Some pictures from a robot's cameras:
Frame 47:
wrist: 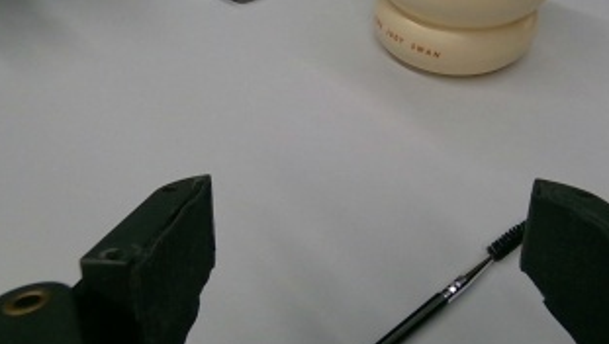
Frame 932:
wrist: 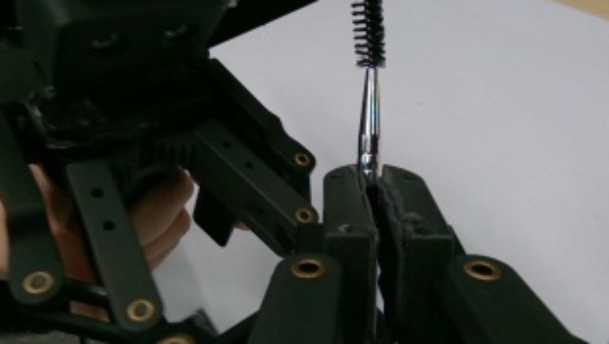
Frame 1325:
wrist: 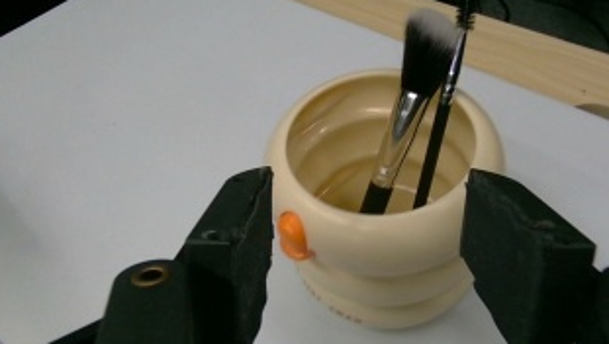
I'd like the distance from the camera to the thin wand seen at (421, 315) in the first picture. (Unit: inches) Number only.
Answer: 6.3
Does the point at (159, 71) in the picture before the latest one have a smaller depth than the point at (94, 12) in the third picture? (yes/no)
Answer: yes
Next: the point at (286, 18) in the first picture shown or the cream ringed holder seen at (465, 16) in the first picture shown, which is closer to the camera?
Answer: cream ringed holder seen at (465, 16) in the first picture shown
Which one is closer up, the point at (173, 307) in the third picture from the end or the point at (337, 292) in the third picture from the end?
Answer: point at (173, 307) in the third picture from the end
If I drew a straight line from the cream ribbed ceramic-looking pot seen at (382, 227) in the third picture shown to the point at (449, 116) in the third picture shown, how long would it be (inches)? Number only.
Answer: 2.8
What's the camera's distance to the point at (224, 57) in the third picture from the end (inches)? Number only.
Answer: 11.2
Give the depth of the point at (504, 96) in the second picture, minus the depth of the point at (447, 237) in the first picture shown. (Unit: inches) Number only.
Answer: 6.6
